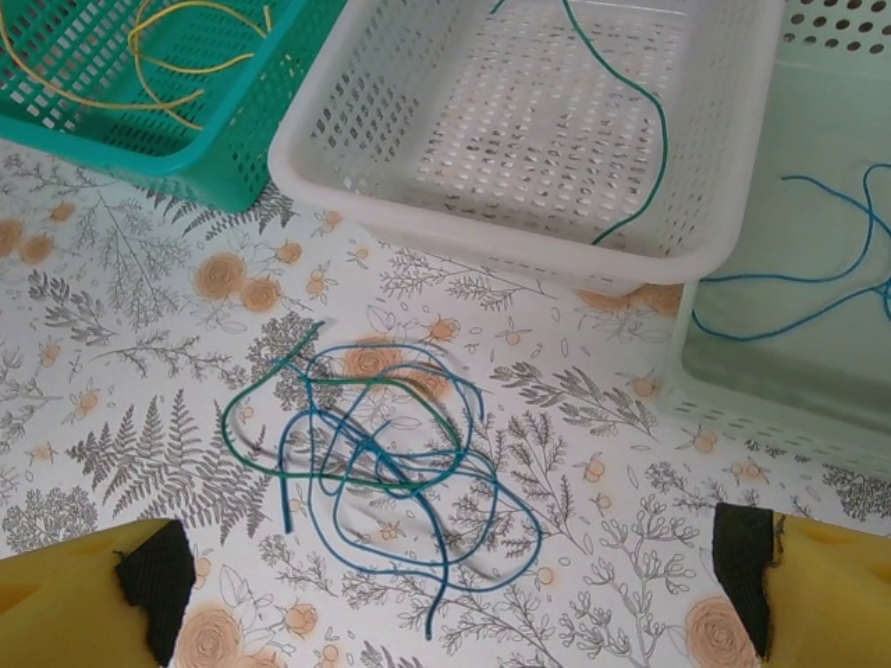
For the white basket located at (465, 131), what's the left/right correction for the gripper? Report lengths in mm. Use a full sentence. The TCP must translate sideways to align with the white basket located at (465, 131), by 15 mm to the right.
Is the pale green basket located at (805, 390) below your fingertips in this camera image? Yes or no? No.
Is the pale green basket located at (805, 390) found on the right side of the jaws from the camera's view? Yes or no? yes
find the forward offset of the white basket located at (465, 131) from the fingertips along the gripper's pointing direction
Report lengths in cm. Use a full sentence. Moving straight along its axis, the tool tip reaches the level of the white basket located at (465, 131) after 39.6 cm.
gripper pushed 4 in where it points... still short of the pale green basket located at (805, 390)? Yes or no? yes
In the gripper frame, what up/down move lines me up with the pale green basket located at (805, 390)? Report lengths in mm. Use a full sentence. The up/down offset of the pale green basket located at (805, 390) from the tool axis, in the gripper's frame, is 99 mm down.
